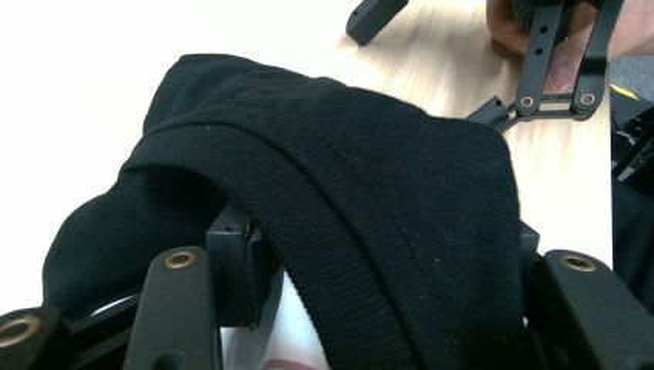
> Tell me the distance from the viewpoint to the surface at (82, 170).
16.1 cm
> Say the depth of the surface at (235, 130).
7.7 cm
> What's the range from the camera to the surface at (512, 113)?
16.3 cm
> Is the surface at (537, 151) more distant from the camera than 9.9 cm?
yes
